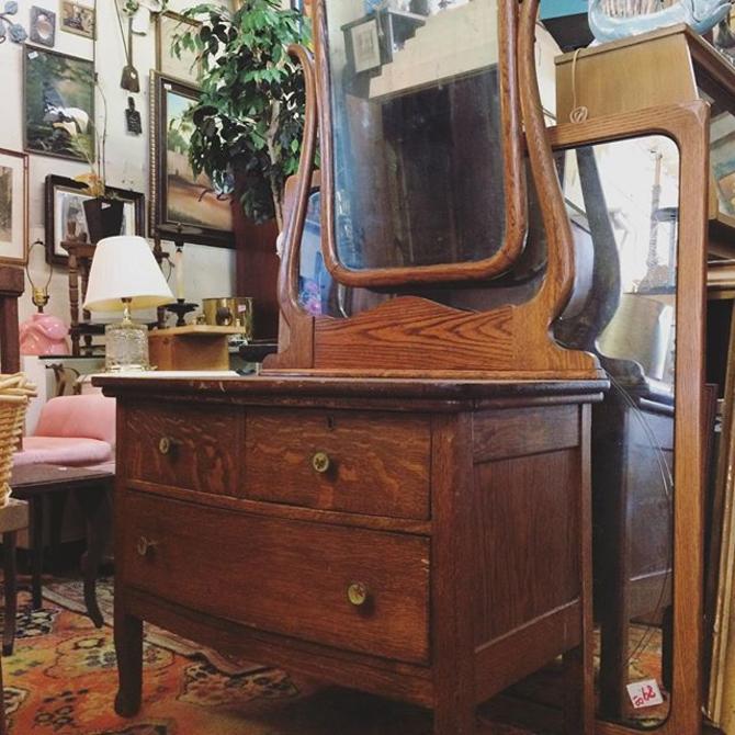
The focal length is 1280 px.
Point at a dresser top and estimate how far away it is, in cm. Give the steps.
Position in the image: (348, 386)
Edges: (93, 382), (602, 391)
Size in pixels = √((602 − 93)² + (391 − 382)²) = 509 px
Real size ≈ 96.0 cm
Distance = focal length × real size ÷ size in pixels = 1280 × 96.0 ÷ 509 = 241.4 cm
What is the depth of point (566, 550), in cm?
247.7
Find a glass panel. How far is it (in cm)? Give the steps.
Position in the image: (630, 408)
Edges: (625, 140), (634, 724)
Size in pixels = √((634 − 625)² + (724 − 140)²) = 584 px
Real size ≈ 116.5 cm
Distance = focal length × real size ÷ size in pixels = 1280 × 116.5 ÷ 584 = 255.3 cm
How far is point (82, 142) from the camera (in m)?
4.85
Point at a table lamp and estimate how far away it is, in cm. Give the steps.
Position in the image: (125, 293)
Edges: (124, 235), (127, 370)
Size in pixels = √((127 − 124)² + (370 − 235)²) = 135 px
Real size ≈ 44.3 cm
Distance = focal length × real size ÷ size in pixels = 1280 × 44.3 ÷ 135 = 420.0 cm
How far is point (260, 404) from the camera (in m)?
2.47
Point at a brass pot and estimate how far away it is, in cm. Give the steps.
Position in the image: (229, 313)
Edges: (202, 306), (251, 318)
Size in pixels = √((251 − 202)² + (318 − 306)²) = 50 px
Real size ≈ 19.5 cm
Distance = focal length × real size ÷ size in pixels = 1280 × 19.5 ÷ 50 = 499.2 cm
